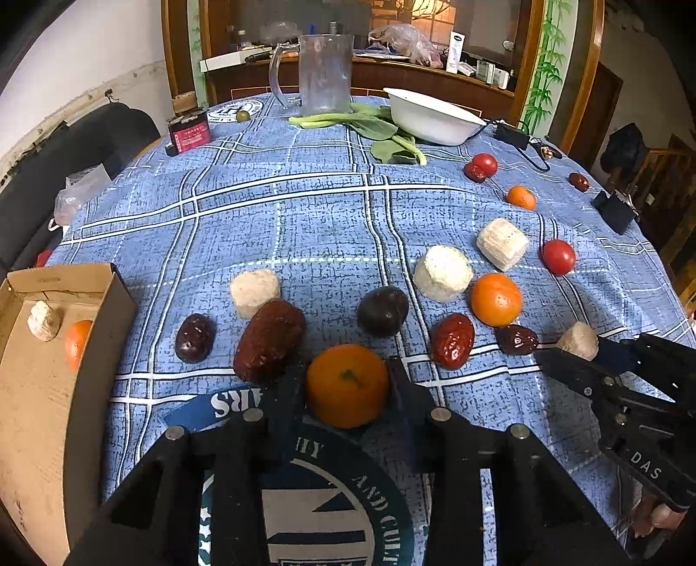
**Question:** If the image were rotated by four quarter turns, would the red jar at (189,130) sit on the right or left?
**Answer:** left

**Question:** In a left-right flipped copy of this picture, which side would the dark plum at (383,311) be on relative to the red jar at (189,130), right or left?
**Answer:** left

